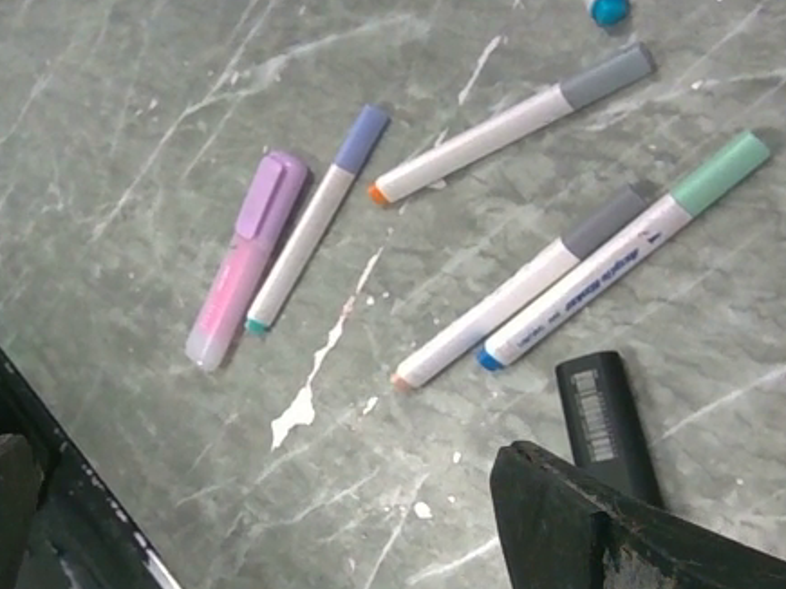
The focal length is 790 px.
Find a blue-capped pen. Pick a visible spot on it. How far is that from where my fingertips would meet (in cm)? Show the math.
Where the fingertips would meet: pixel (262, 458), depth ≈ 14.9 cm
Blue-capped pen: pixel (371, 120), depth ≈ 35.4 cm
Forward = object depth - fingertip depth = 35.4 - 14.9 = 20.5 cm
Right of the fingertips ≈ 4.1 cm
Down from the fingertips ≈ -12.7 cm
Distance = sqrt(forward^2 + right^2 + down^2) = sqrt(20.5^2 + 4.1^2 + (-12.7)^2) = 24.5 cm
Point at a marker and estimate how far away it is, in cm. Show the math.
Position in the image: (738, 159)
Edge pixels: (483, 363), (761, 141)
Apparent size = sqrt((761 - 483)^2 + (363 - 141)^2) = 356 px
Physical size ≈ 12.0 cm
Depth = focal length * physical size / apparent size = 790 * 12.0 / 356 = 26.6 cm
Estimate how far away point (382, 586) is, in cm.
35.1
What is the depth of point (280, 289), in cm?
38.7
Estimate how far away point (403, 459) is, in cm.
34.6
